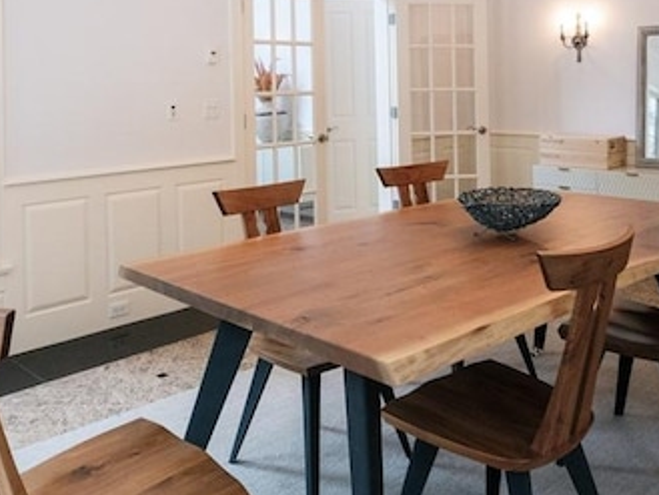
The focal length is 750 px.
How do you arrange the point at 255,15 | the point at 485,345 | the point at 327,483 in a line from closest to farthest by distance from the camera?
the point at 485,345 → the point at 327,483 → the point at 255,15

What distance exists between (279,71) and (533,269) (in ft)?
10.5

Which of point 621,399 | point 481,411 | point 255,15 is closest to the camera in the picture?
point 481,411

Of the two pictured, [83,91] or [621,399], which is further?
[83,91]

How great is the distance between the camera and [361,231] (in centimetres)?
258

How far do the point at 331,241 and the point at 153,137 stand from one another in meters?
2.09

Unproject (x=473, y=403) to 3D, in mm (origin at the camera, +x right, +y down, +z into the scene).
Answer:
(364, 394, 1880)

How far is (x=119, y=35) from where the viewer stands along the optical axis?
3.94 meters

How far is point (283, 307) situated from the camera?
1691mm

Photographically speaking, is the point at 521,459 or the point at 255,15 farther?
the point at 255,15

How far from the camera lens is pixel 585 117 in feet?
18.6

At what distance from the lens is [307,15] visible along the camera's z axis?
16.1ft

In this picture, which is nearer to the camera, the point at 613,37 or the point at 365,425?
the point at 365,425

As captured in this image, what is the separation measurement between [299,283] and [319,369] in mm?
397

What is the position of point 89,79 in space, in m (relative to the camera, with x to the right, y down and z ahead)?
(-1.24, -0.87, 3.84)

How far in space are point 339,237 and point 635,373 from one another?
5.39ft

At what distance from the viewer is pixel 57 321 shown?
3857 mm

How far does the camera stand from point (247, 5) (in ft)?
14.9

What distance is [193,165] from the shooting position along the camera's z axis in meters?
4.34

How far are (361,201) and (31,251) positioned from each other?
3.37 meters

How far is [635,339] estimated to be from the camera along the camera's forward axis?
233cm

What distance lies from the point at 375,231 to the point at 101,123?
6.56ft

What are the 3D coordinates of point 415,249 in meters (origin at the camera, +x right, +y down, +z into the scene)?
(0.26, 0.01, 2.27)
